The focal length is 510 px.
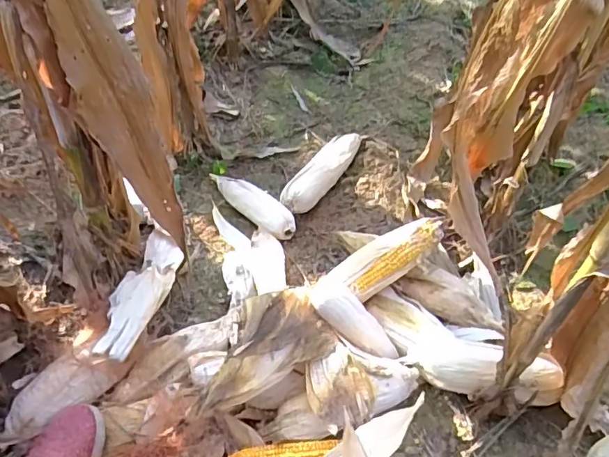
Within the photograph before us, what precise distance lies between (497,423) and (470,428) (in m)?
0.040

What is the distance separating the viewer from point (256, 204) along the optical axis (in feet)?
3.277

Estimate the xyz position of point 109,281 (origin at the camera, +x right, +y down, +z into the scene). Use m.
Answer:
(-0.339, 0.092, 0.892)

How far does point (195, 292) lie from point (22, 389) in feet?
0.979

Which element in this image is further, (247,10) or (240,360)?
(247,10)

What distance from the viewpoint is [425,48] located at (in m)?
1.507

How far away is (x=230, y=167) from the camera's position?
113.7cm

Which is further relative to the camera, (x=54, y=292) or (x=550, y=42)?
(x=54, y=292)

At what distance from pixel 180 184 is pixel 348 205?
365 mm

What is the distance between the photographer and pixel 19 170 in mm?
1064

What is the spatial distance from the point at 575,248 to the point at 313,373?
366 millimetres

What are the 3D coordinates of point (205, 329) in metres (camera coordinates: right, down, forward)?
(-0.154, 0.156, 0.799)

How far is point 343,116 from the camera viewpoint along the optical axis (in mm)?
1312

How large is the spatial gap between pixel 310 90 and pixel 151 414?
0.982 metres

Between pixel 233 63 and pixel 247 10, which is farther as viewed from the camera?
pixel 247 10

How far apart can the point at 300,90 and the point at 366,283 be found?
2.547ft

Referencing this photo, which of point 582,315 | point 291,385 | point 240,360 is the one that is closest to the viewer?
point 582,315

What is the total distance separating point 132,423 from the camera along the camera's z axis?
698 millimetres

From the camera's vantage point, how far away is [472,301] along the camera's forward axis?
830 millimetres

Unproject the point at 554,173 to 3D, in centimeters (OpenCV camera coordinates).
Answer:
(54.4, -12.0, 111.8)

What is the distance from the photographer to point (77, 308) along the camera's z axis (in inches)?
31.67

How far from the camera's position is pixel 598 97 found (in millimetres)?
1379

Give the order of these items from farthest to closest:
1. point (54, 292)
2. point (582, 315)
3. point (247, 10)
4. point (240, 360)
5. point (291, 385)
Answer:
point (247, 10)
point (54, 292)
point (291, 385)
point (240, 360)
point (582, 315)
